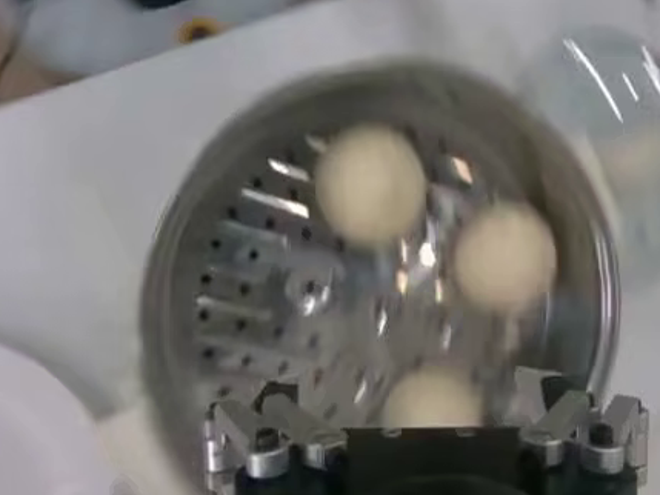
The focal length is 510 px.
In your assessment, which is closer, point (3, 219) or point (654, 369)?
point (3, 219)

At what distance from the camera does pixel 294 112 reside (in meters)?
0.308

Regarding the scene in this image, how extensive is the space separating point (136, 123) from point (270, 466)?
0.391 m

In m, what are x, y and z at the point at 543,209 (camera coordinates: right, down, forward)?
(0.152, -0.027, 0.346)

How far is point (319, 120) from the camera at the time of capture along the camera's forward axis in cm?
33.3

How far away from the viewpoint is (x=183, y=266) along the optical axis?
0.329 metres

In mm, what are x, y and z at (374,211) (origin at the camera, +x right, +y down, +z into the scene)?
(29, -23, 326)

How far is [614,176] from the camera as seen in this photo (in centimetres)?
55.2

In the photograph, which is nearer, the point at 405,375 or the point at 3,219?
the point at 405,375

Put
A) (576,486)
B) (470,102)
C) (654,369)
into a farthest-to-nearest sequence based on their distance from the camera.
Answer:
(654,369) > (470,102) > (576,486)

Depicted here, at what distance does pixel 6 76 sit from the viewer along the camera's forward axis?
1.092 m

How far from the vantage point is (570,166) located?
0.303 metres

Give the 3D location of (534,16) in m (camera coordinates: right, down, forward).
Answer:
(0.222, -0.251, 0.533)

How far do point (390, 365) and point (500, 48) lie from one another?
1.197ft

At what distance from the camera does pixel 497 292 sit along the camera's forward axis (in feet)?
1.161

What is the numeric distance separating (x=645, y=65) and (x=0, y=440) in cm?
75.0

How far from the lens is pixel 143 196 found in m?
0.466

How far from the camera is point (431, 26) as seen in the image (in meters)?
0.511

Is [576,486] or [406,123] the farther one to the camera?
[406,123]

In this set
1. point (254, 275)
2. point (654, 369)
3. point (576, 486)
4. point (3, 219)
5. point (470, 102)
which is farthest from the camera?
point (654, 369)

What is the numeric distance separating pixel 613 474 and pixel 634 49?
0.586 meters

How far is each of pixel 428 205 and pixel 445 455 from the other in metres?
0.244

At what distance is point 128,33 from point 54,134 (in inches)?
21.96
